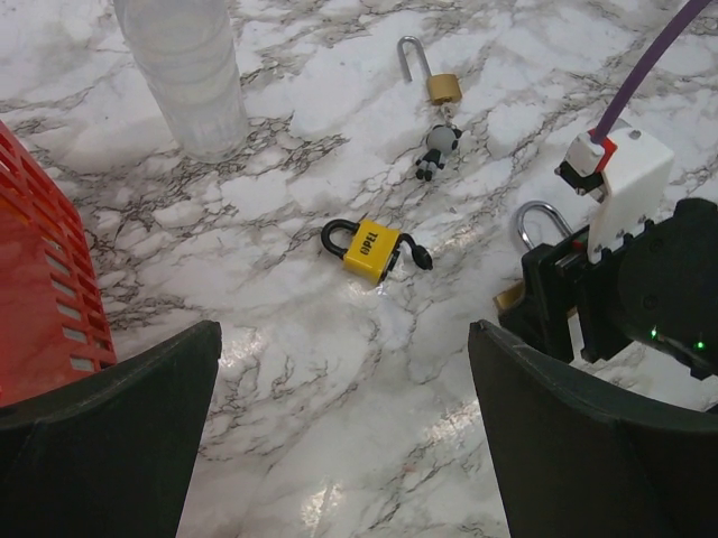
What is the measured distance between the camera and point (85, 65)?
38.7 cm

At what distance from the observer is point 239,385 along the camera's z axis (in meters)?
0.35

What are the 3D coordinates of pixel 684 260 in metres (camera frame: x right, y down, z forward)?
(0.152, -0.006, 0.204)

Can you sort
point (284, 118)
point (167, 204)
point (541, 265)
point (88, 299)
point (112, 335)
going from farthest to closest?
point (284, 118) > point (167, 204) > point (112, 335) > point (88, 299) > point (541, 265)

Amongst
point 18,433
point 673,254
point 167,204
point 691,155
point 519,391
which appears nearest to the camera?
point 18,433

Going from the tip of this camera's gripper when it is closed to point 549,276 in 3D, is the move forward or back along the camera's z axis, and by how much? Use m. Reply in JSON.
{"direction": "forward", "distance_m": 0.136}

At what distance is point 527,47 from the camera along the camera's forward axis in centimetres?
46.8

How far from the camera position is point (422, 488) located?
358mm

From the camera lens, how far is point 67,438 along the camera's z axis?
7.3 centimetres

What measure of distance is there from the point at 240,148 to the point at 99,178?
0.395ft

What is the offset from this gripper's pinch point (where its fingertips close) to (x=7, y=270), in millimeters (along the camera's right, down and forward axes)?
(-156, -20, 49)

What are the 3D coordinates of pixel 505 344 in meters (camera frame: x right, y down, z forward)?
(0.038, 0.019, 0.118)

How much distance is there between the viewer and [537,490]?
0.09 m

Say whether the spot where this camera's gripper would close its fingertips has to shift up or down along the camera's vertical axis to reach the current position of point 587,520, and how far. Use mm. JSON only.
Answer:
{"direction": "down", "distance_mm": 23}

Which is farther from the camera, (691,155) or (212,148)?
(691,155)

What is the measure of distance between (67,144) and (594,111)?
51.0 cm

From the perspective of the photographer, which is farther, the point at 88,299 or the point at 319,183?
the point at 319,183

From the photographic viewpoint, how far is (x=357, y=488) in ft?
1.15

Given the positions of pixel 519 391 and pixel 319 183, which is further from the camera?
pixel 319 183

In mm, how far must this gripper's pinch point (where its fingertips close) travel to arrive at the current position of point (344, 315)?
229

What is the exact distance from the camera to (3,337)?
179 millimetres

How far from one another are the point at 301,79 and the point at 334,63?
0.126ft

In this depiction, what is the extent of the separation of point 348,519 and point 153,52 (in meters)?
0.35

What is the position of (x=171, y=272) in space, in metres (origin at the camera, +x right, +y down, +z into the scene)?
(-0.158, -0.001, 0.362)

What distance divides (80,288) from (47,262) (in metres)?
0.05

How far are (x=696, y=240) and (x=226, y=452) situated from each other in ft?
1.09

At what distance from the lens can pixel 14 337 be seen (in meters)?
0.19
